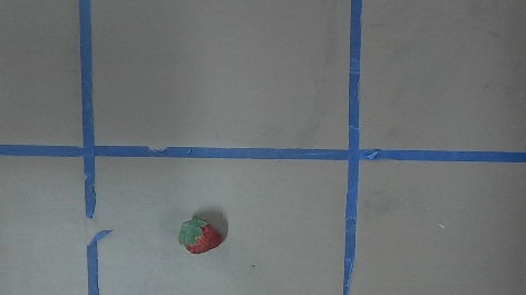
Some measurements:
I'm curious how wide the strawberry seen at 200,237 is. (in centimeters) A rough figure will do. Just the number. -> 3
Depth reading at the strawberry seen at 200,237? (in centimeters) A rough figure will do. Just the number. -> 46
